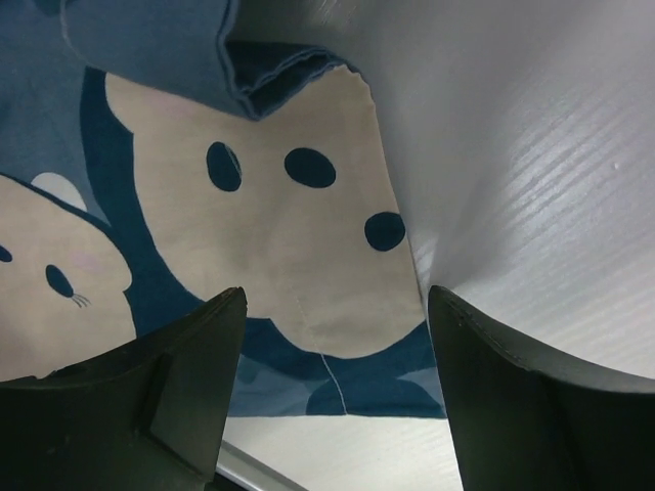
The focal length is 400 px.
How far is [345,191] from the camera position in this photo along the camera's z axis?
13.4 centimetres

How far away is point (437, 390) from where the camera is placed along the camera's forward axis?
17.6 cm

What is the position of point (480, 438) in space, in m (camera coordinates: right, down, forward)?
(0.035, 0.045, 0.094)

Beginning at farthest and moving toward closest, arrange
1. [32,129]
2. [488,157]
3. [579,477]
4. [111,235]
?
[111,235] → [32,129] → [488,157] → [579,477]

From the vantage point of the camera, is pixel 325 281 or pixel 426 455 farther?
pixel 426 455

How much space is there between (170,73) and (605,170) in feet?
0.381

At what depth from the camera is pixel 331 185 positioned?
0.134 meters

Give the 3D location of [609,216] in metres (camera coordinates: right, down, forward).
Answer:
(0.083, -0.009, 0.119)

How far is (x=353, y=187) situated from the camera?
13.2cm

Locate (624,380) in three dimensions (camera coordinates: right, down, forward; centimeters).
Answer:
(4.9, 2.2, 6.6)

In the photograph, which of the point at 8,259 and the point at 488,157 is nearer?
the point at 488,157

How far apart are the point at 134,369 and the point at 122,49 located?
2.60 inches

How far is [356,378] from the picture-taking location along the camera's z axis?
184mm

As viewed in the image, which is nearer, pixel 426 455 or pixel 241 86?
pixel 241 86

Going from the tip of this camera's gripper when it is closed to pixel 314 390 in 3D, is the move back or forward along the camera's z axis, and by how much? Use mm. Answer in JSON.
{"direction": "forward", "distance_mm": 46}

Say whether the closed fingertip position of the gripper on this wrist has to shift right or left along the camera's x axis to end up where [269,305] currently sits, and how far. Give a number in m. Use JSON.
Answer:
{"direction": "left", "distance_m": 0.028}

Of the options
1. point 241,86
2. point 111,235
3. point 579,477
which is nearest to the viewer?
point 579,477

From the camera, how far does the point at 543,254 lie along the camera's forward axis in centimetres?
13.1

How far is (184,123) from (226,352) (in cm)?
7.6

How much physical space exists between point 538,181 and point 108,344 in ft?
0.709

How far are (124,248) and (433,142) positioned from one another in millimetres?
134

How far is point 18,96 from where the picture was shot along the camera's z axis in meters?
0.141

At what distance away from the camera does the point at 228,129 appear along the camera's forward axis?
5.13 inches

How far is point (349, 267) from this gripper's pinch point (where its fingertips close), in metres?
0.012

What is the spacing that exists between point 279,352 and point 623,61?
161 millimetres

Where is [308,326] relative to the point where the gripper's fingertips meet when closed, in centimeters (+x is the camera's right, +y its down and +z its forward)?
(-1.1, 1.6, 2.2)

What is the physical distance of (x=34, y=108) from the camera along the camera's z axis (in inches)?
5.60
